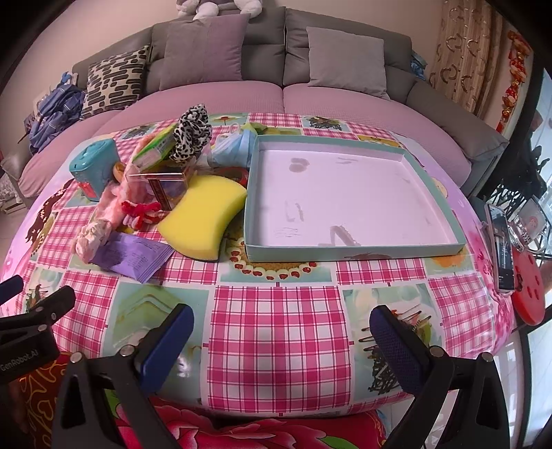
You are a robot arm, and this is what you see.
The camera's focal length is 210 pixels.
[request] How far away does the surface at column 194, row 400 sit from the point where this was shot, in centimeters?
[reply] That's 13.4 cm.
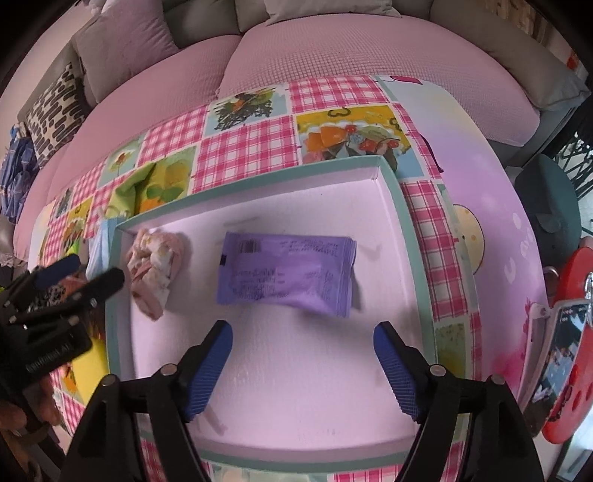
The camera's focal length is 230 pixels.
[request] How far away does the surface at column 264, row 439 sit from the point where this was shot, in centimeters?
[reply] That's 13.5 cm.
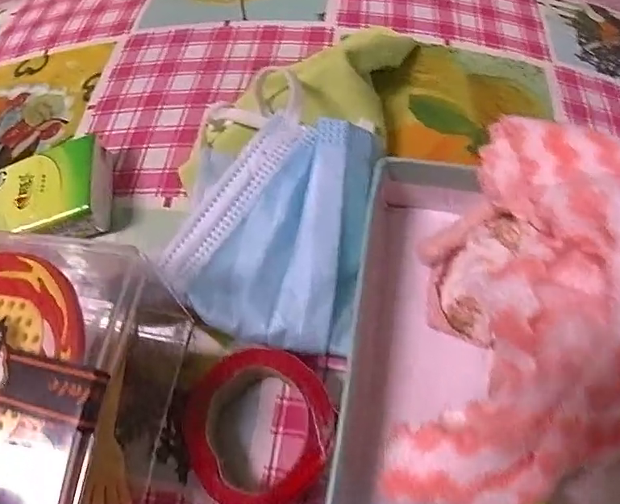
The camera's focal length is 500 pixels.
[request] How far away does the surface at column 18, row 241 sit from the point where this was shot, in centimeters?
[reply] That's 14.9 cm.
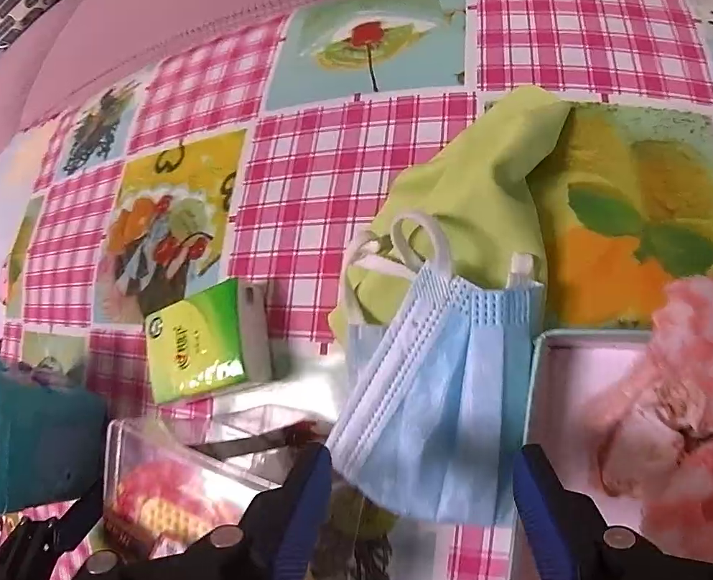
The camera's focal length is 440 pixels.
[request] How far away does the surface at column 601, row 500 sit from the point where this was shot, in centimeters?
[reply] That's 13.2 cm.
